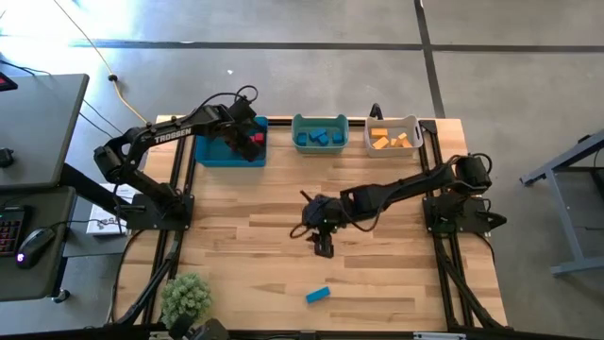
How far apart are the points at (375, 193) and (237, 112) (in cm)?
44.1
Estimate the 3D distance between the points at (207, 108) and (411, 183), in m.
0.552
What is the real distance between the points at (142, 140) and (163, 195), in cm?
25.0
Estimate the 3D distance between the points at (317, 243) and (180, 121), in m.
0.468
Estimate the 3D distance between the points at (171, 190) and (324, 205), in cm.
48.9
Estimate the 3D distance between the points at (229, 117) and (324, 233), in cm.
41.2
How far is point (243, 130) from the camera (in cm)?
93.6
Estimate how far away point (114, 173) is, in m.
0.671
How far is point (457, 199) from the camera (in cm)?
79.8
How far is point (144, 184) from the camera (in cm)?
78.6
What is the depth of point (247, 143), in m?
0.968
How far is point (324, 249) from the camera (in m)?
0.784
